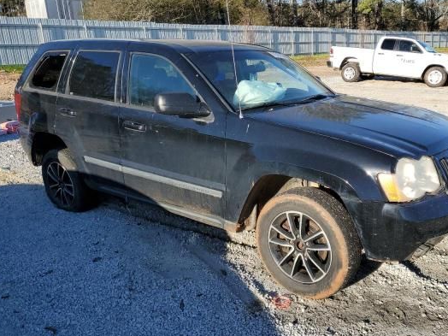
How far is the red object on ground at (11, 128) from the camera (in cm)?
828.9
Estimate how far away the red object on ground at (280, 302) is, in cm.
303.5
